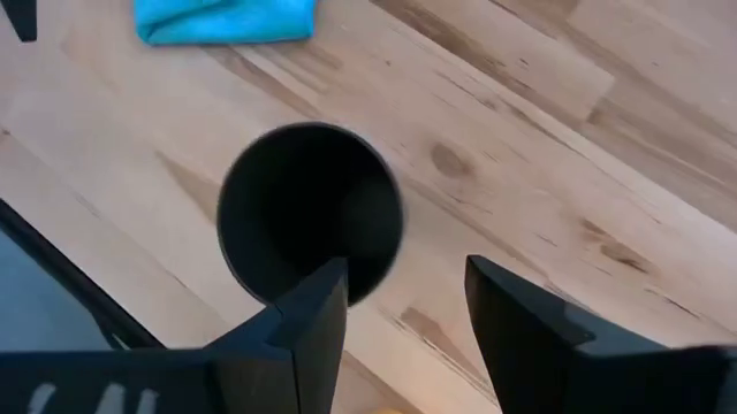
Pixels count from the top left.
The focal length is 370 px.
**To get the tool pointing straight at the light blue cloth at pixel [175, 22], which way do I go and by how much? In meters, please.**
Needs 0.174 metres to the left and 0.092 metres up to point at the light blue cloth.

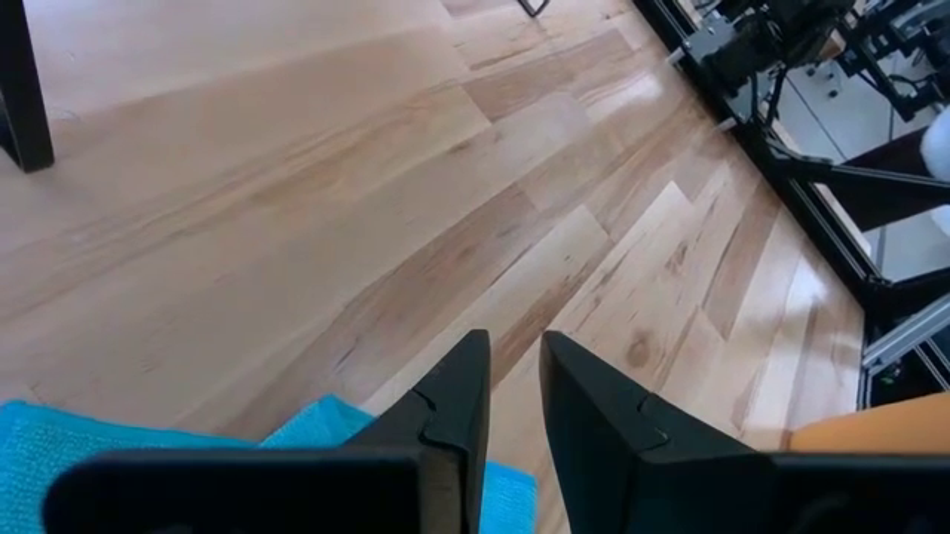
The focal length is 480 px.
**To get the tool pointing straight at the blue cloth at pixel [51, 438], which way do I go and by how much? In meters, please.**
Needs 0.159 metres to the left and 0.056 metres down to point at the blue cloth.

